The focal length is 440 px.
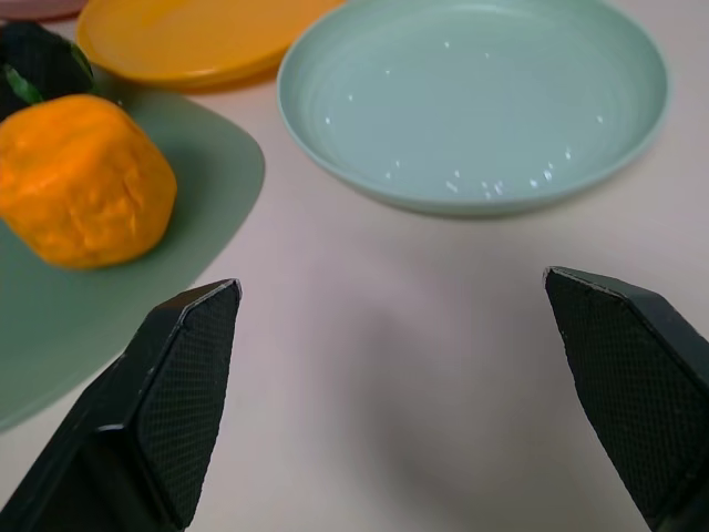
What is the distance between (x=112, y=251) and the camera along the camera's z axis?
175 millimetres

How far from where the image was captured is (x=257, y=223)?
205 millimetres

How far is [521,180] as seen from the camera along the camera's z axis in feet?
0.647

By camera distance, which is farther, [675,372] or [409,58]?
[409,58]

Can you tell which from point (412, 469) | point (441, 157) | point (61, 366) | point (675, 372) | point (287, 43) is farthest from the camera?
point (287, 43)

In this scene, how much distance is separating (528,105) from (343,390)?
0.584 ft

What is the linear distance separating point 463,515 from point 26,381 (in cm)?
16.4

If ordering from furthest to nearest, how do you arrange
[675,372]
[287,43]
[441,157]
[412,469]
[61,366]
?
[287,43] > [441,157] > [61,366] > [412,469] > [675,372]

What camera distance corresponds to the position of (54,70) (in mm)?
215

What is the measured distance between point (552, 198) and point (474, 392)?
0.305 ft

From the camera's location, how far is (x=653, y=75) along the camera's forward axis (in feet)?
0.704

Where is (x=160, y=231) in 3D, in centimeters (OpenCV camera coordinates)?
(-8.0, -1.5, 18.6)

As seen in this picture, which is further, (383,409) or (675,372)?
(383,409)

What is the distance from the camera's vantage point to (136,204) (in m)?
0.170

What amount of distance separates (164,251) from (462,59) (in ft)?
0.658

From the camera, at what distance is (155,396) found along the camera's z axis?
2.36 inches

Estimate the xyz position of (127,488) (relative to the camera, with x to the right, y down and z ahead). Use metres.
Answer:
(-0.030, 0.030, 0.058)

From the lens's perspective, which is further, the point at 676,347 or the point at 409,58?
the point at 409,58

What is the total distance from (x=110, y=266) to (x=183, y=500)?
0.155 m

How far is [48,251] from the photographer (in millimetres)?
168

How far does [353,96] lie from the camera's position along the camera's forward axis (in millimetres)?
248

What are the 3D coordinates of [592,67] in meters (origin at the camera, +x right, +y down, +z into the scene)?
(0.132, -0.108, 0.235)

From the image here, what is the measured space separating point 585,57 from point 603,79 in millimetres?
22
